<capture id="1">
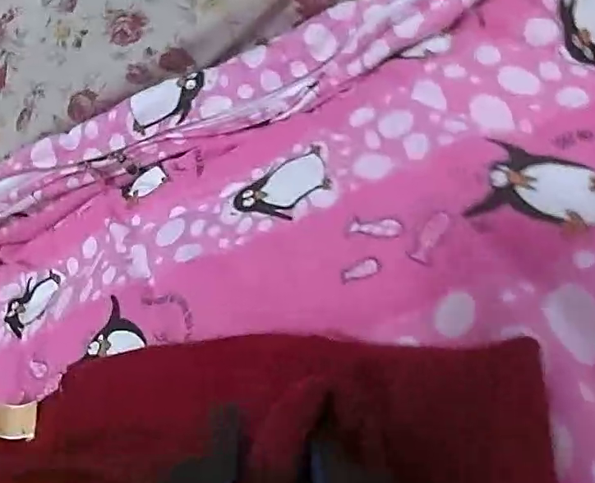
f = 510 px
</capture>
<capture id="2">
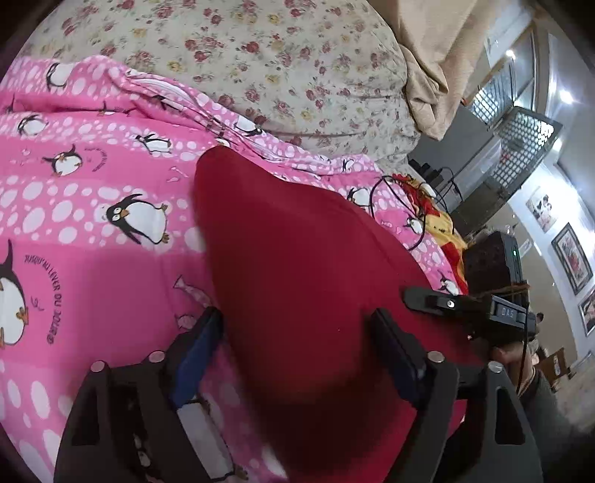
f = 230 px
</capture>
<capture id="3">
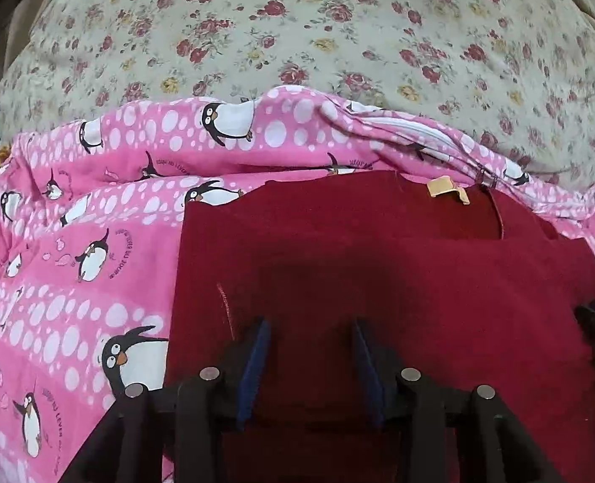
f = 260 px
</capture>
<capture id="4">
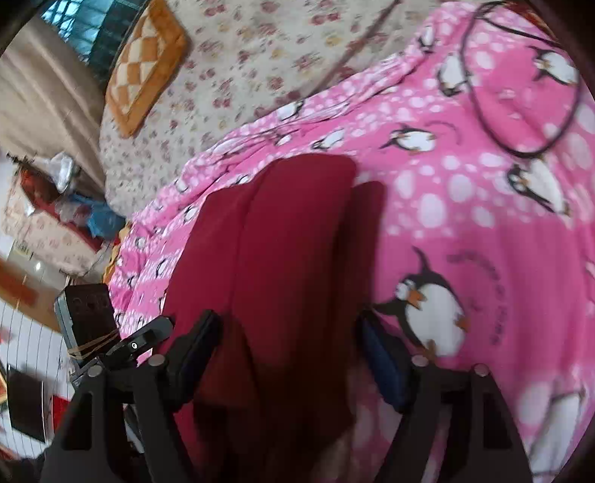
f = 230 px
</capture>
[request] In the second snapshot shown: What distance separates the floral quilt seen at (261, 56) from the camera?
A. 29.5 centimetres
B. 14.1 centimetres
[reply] A
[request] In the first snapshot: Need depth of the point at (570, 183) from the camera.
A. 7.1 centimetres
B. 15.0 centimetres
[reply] B
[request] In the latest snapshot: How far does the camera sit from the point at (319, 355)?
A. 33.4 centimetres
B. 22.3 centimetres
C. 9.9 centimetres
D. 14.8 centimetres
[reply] C
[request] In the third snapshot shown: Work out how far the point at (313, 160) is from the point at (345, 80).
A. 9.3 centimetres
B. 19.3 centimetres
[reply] A
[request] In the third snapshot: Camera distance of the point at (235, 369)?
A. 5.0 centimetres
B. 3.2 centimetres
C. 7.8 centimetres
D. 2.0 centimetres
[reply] C
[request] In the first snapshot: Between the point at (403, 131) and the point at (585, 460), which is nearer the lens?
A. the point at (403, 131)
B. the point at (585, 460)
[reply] B
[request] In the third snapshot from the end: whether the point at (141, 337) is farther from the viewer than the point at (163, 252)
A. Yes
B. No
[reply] B
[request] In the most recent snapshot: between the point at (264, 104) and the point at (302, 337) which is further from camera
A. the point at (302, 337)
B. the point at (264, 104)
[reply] B
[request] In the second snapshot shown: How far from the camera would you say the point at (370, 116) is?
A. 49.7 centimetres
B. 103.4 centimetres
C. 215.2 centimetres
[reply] A
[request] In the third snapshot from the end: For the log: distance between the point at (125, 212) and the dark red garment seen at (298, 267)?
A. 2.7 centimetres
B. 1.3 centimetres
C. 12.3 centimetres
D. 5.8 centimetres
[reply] C
